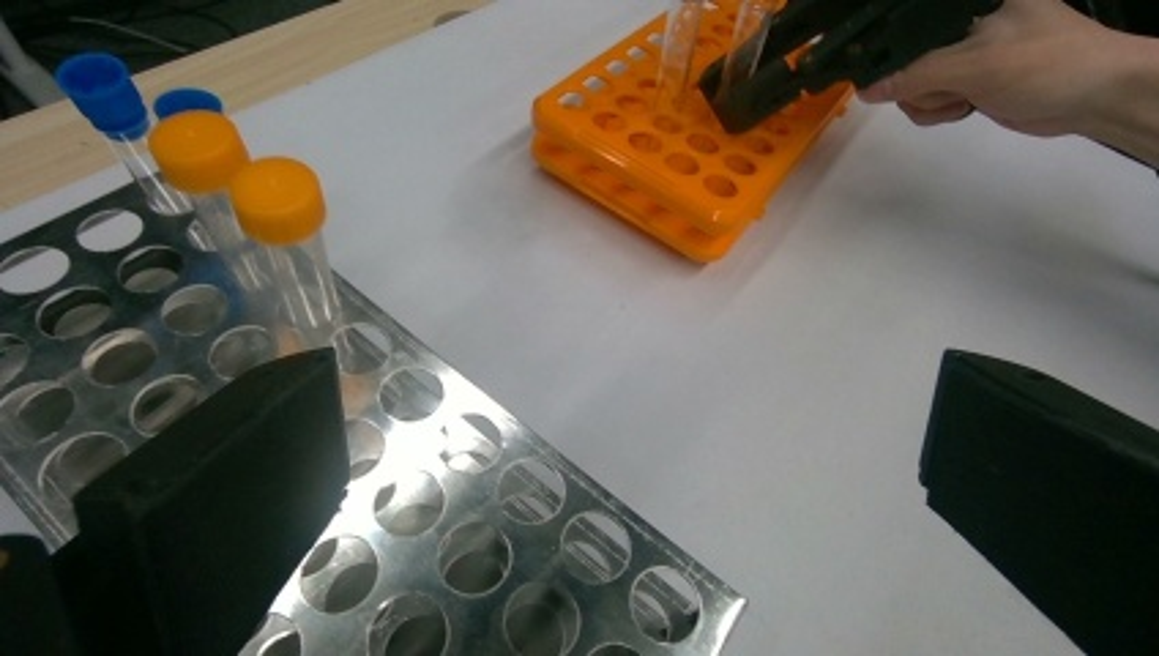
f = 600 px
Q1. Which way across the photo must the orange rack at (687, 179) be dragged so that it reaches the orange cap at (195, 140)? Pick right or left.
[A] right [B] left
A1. B

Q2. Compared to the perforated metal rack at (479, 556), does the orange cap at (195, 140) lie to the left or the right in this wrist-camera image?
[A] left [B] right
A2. A

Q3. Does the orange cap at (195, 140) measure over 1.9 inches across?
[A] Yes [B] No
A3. B

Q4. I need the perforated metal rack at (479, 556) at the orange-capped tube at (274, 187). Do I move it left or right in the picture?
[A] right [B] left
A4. B

